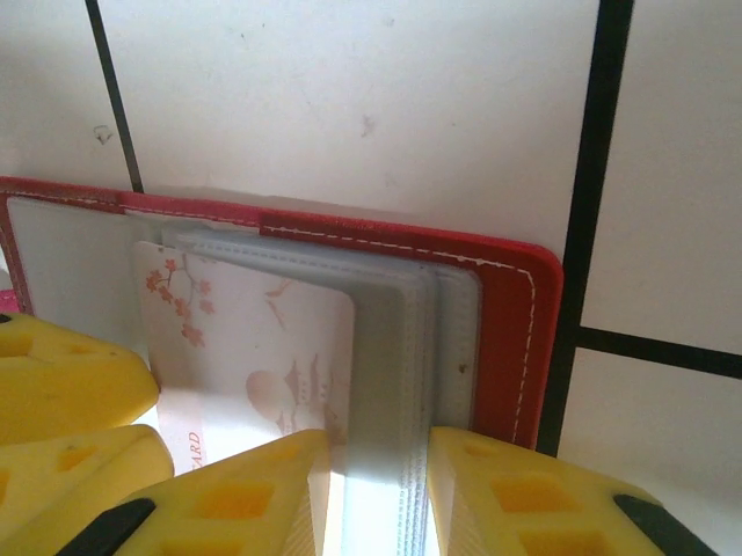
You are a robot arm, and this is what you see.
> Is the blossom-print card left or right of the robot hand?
left
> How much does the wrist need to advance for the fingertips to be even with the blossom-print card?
11 mm
